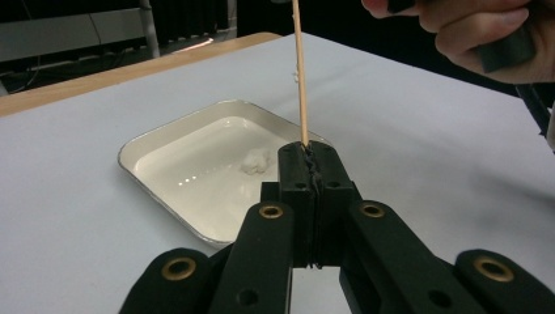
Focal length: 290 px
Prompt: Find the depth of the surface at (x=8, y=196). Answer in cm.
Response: 21.9 cm

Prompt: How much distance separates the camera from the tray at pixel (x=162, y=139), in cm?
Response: 27.3 cm

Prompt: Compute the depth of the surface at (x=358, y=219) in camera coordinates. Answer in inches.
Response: 2.7 in

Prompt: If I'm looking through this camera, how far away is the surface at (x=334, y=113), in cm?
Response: 35.5 cm

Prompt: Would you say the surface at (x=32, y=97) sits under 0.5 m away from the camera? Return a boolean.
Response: true

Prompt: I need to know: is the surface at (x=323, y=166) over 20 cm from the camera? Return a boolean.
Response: false

